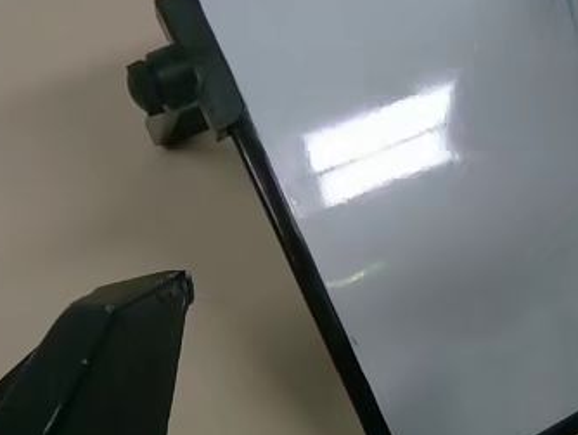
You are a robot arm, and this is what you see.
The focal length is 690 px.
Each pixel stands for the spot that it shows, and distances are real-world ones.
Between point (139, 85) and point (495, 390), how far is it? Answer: 11.2 cm
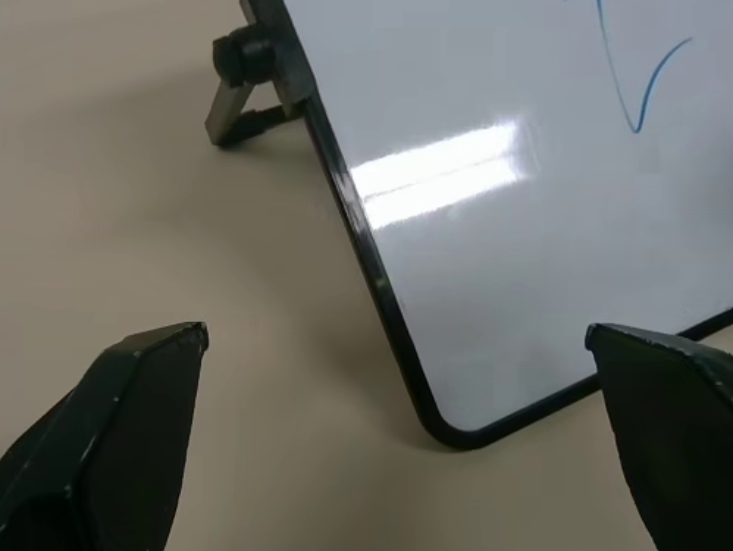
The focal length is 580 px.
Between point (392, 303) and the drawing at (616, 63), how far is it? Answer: 10.2 cm
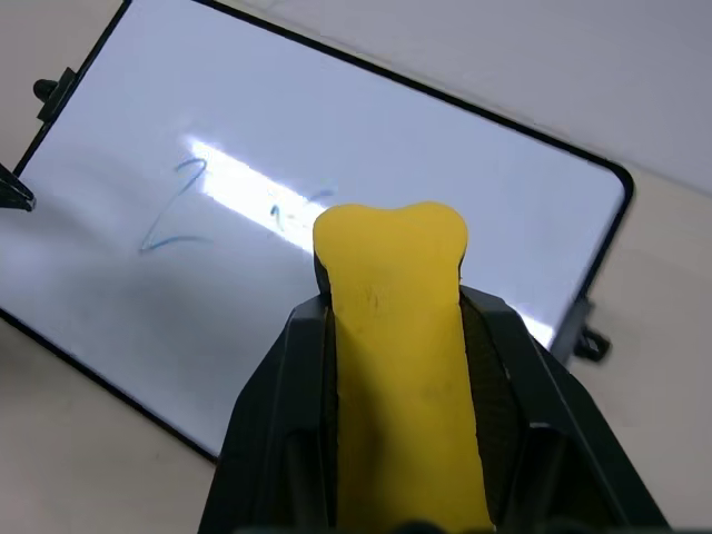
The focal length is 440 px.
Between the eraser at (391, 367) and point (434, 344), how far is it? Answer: 1.0 cm
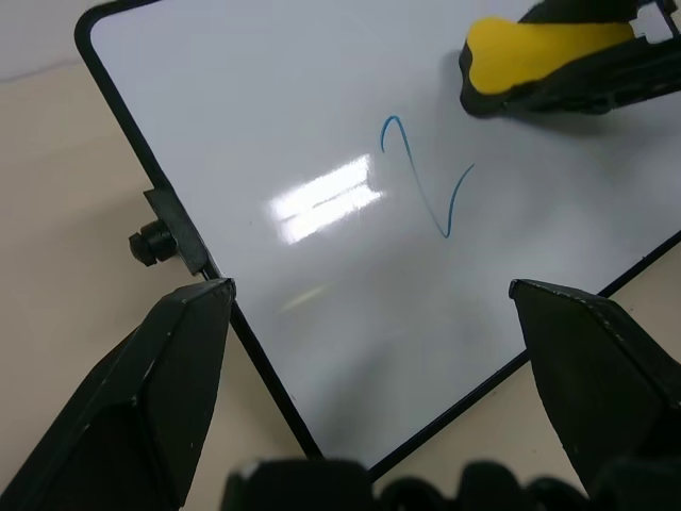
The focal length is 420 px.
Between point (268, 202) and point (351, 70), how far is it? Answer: 6.9 cm
